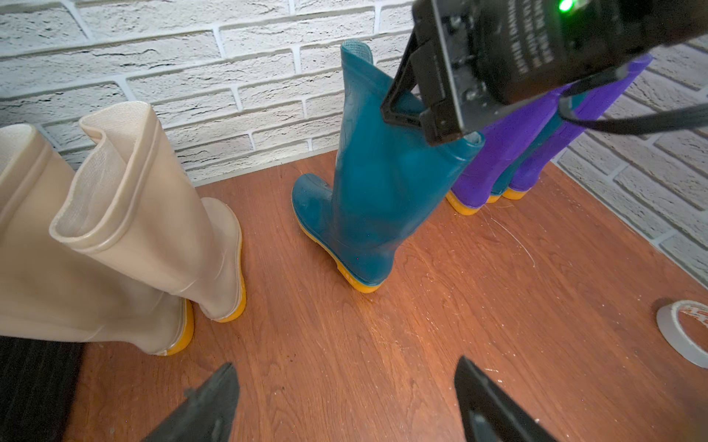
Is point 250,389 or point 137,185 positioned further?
point 250,389

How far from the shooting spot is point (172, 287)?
9.98 inches

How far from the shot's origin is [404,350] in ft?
1.235

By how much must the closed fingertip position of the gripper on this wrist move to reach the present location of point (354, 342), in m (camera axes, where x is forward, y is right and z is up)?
(0.286, 0.009, -0.115)

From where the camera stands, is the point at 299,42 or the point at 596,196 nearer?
the point at 299,42

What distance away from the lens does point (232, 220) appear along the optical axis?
472 millimetres

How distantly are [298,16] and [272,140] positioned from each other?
0.237m

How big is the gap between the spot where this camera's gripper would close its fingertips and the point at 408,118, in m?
0.171

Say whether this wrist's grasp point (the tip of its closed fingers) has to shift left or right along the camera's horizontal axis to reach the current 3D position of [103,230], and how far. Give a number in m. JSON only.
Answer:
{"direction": "left", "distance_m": 0.171}

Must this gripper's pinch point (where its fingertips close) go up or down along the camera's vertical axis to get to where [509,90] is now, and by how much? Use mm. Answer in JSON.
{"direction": "up", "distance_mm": 121}

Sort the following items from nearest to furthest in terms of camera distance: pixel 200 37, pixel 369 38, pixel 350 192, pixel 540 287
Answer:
pixel 350 192
pixel 200 37
pixel 540 287
pixel 369 38

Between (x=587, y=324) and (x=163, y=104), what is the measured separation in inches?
32.20

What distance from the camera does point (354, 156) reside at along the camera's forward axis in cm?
26.8

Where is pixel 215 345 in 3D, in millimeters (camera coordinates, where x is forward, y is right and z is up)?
(376, -202, -167)

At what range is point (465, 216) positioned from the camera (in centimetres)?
51.9

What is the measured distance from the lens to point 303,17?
0.439 m

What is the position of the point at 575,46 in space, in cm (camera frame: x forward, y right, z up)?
(11.0, 10.1, 7.6)

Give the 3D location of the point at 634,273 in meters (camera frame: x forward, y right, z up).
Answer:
(0.455, 0.527, -0.078)

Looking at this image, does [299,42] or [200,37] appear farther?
[299,42]

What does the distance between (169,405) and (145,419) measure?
0.030 metres

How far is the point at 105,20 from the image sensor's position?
1.171ft

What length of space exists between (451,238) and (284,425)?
1.304 ft

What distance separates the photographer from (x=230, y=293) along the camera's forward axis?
36.8 centimetres

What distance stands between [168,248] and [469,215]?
0.514 m

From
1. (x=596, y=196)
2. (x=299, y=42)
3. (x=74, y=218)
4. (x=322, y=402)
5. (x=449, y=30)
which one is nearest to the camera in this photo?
(x=449, y=30)

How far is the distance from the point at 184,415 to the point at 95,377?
0.451m

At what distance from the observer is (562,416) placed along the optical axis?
0.336 m
